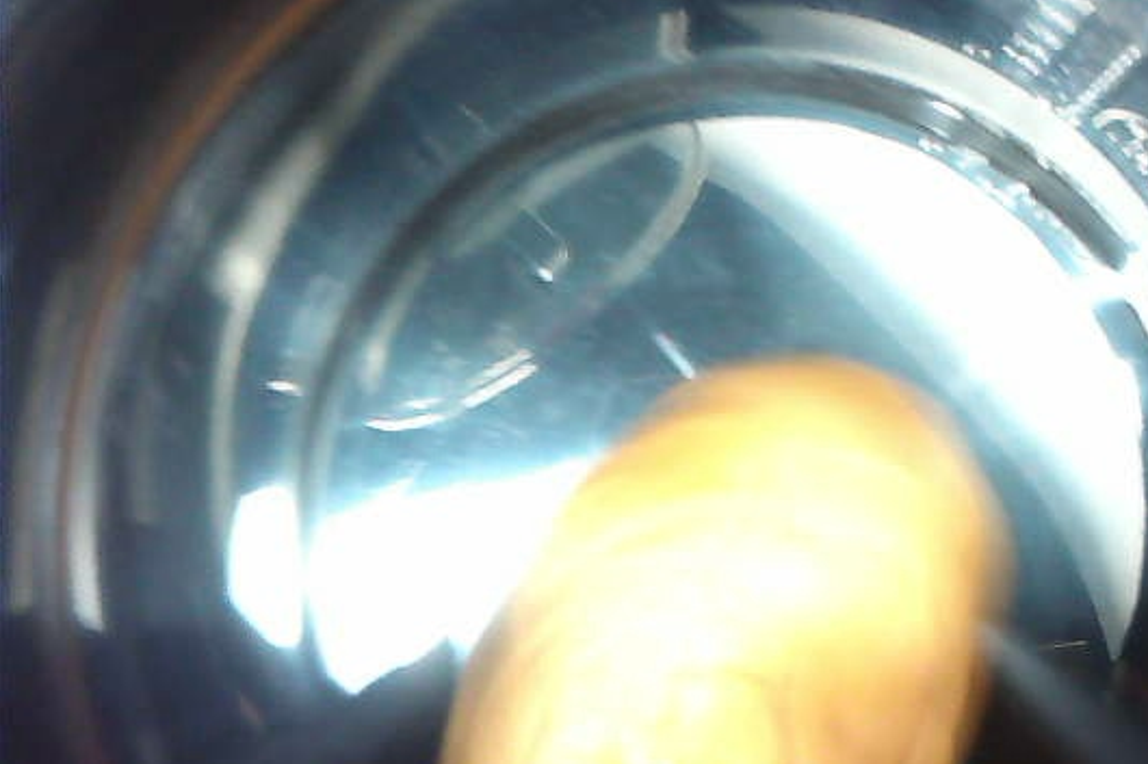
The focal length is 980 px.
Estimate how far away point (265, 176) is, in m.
0.137
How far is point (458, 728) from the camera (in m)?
0.086
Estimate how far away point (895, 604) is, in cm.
8.6
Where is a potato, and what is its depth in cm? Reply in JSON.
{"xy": [713, 652], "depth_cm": 7.9}
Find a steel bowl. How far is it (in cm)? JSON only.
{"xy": [908, 219], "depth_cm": 14.8}
